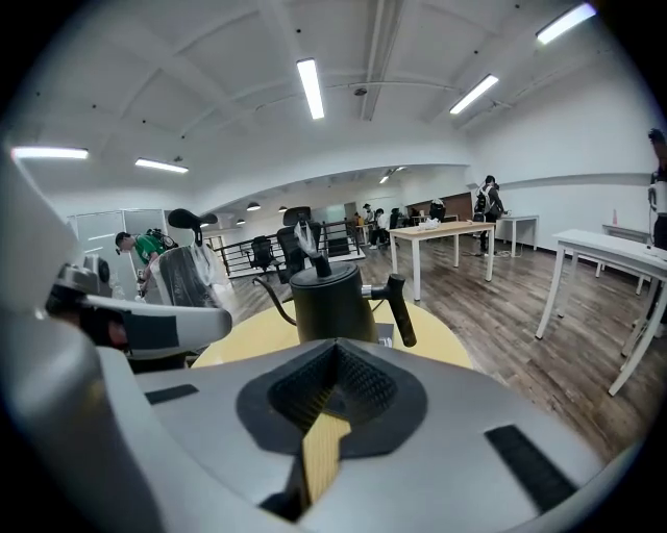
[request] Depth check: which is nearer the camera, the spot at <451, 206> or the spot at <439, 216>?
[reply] the spot at <439, 216>
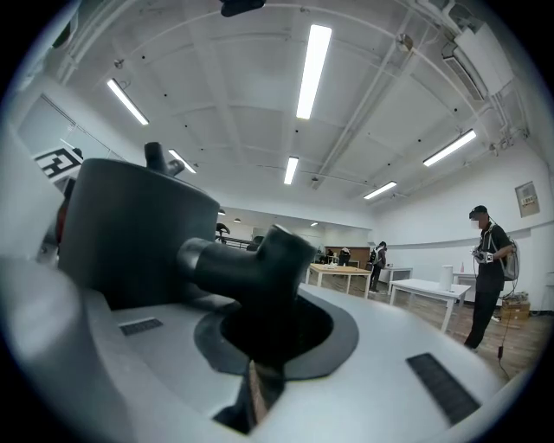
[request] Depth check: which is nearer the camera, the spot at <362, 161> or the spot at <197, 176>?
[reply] the spot at <362, 161>
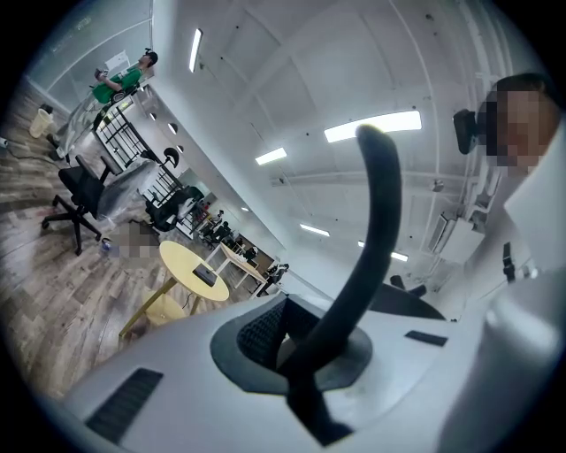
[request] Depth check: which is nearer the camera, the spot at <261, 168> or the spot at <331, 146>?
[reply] the spot at <331, 146>
